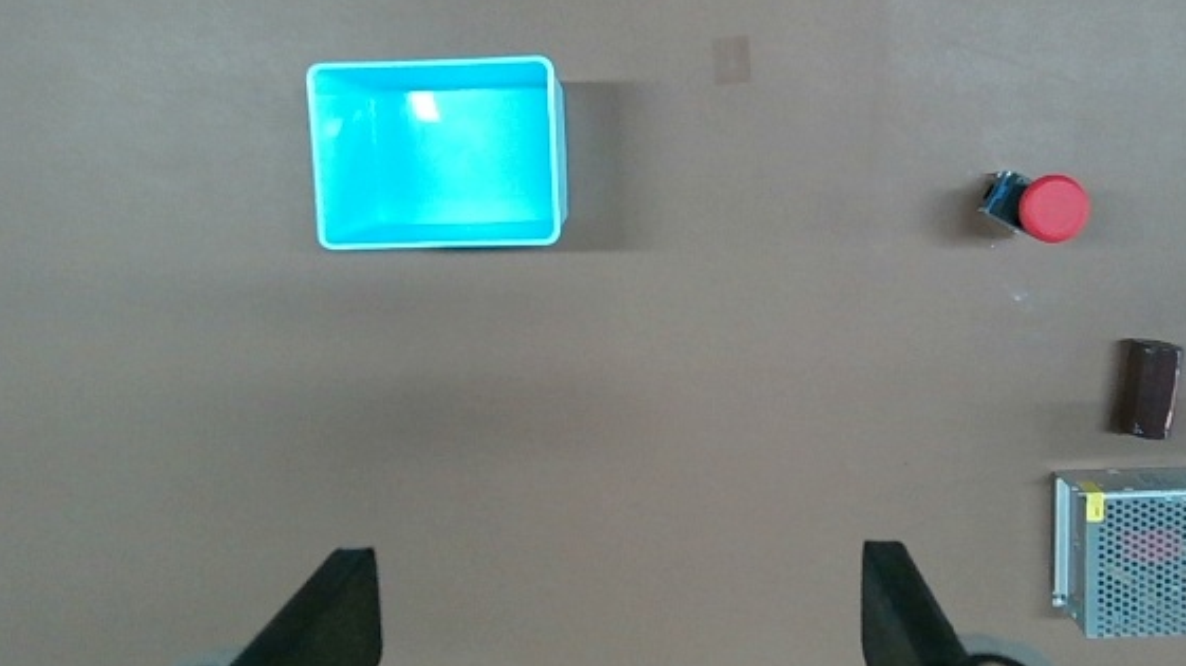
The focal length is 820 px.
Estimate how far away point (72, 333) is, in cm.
56.6
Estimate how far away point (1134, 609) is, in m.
0.529
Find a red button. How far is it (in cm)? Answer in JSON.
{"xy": [1053, 208], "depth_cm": 45.9}
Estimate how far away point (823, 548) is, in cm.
56.6
